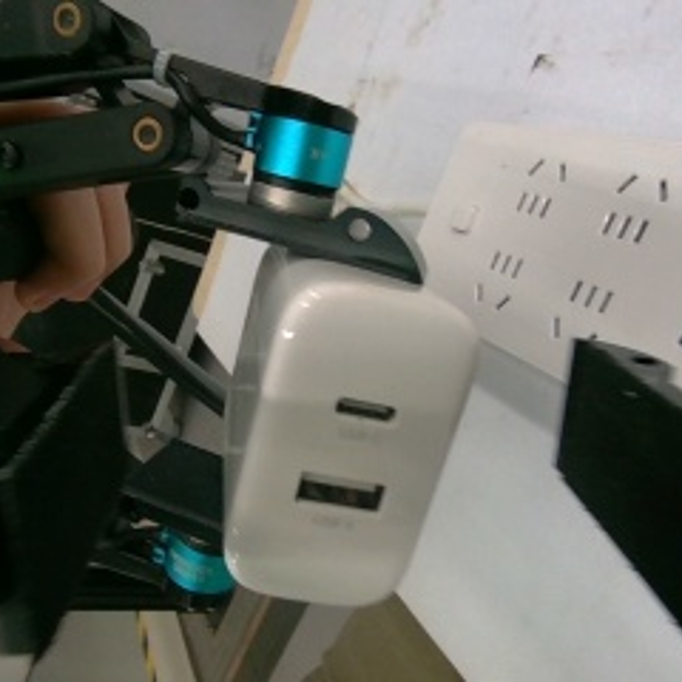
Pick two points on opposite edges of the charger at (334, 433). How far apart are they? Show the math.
Actual size ~ 3.9 cm
Edges: (289, 598), (378, 277)
Size in pixels = sqrt((378 - 289)**2 + (598 - 277)**2) = 333 px
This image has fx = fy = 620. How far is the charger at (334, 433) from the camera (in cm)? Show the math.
Depth = focal length * actual size / size in pixels = 620 * 3.9 / 333 = 7.3 cm
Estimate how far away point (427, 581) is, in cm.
28.2
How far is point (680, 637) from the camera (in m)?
0.19
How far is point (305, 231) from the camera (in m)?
0.08
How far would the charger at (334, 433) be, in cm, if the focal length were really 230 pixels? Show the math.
Depth = focal length * actual size / size in pixels = 230 * 3.9 / 333 = 2.7 cm
